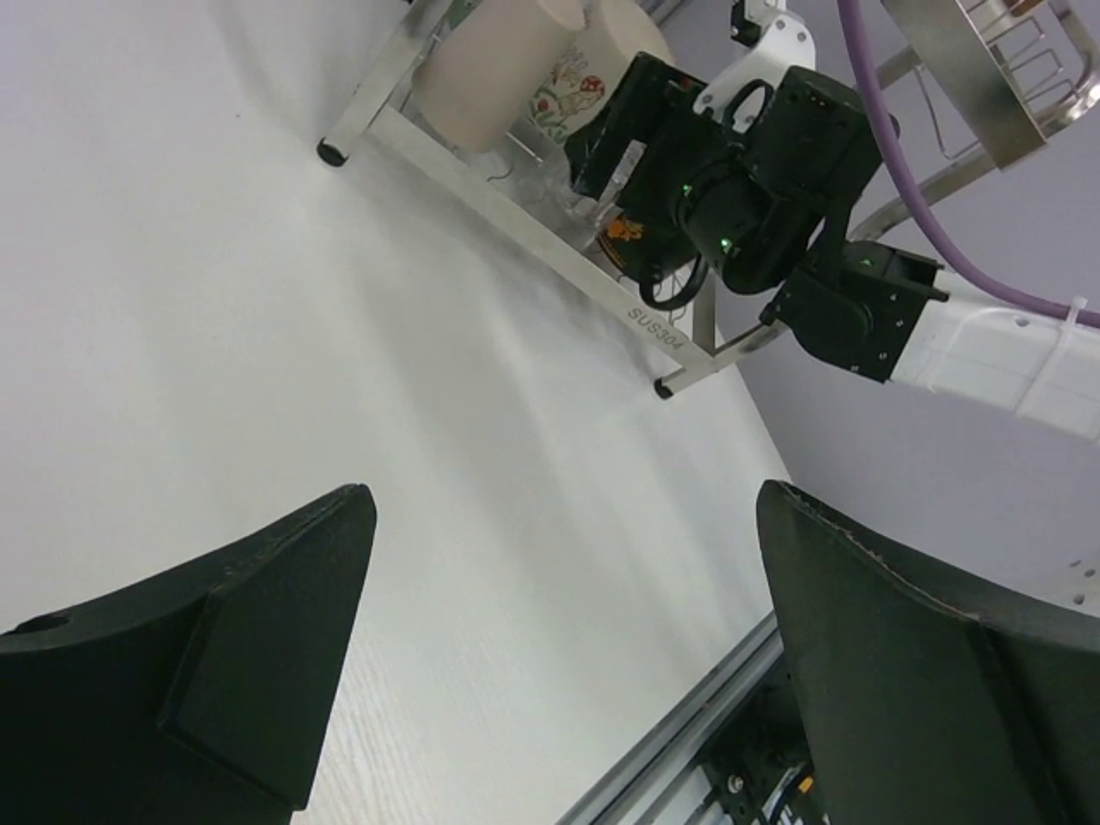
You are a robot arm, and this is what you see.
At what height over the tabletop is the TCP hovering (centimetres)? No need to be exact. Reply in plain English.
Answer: The tips are 29 cm up.
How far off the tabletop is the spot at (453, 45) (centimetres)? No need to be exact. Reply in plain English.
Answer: It's 11 cm up.
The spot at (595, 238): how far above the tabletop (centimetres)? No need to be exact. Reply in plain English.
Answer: Its height is 5 cm.
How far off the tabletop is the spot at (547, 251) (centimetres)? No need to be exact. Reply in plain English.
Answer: It's 6 cm up.
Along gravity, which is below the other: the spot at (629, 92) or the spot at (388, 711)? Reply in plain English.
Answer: The spot at (388, 711) is lower.
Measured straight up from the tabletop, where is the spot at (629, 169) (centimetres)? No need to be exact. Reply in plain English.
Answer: Its height is 17 cm.
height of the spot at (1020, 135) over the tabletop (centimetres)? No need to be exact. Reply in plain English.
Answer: It's 36 cm up.
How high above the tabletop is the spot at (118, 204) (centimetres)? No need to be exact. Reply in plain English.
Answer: It's 0 cm up.
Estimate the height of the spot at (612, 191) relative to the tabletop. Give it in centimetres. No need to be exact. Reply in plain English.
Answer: It's 15 cm up.
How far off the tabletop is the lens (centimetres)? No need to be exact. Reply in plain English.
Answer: It's 39 cm up.
